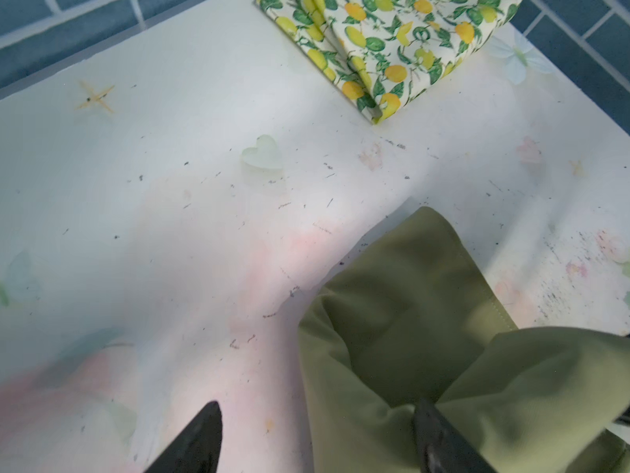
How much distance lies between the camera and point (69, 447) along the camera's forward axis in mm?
149

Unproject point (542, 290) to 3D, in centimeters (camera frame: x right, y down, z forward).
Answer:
(22.4, 5.0, 25.6)

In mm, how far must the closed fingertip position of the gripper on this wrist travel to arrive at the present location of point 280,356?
103

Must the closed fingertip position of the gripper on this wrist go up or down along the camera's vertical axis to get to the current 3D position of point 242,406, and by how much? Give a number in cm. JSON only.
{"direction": "down", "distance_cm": 5.0}

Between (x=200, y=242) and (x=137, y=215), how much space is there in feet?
0.157

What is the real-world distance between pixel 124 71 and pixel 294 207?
6.93 inches

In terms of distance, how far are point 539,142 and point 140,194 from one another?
42.0 cm

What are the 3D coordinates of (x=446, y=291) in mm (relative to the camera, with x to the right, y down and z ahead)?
(108, 43, 215)

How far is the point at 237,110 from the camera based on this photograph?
0.241 m

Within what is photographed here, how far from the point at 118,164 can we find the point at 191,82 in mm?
92

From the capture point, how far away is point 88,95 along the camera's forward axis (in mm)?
217

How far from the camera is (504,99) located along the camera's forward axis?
1.072 ft

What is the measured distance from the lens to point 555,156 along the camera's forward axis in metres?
0.318

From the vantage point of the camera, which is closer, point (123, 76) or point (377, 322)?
point (377, 322)

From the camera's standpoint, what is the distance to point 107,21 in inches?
10.13

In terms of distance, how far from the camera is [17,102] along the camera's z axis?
0.670 feet

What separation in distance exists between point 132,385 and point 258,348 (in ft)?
0.262

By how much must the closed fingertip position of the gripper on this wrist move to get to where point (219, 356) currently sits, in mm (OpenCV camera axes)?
(-66, 21, 89)

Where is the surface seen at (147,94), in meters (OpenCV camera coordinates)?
(-0.139, -0.109, 0.228)

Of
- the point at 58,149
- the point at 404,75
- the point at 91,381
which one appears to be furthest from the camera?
the point at 404,75

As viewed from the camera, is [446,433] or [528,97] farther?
[528,97]

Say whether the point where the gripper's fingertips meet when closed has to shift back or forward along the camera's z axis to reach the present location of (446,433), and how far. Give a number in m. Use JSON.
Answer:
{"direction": "back", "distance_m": 0.021}

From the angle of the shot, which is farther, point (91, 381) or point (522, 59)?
point (522, 59)

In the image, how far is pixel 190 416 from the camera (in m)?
0.165

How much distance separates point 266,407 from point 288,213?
0.135 m

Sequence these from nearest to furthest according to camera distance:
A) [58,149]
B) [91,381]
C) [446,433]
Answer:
[446,433]
[91,381]
[58,149]

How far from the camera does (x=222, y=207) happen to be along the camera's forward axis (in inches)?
8.34
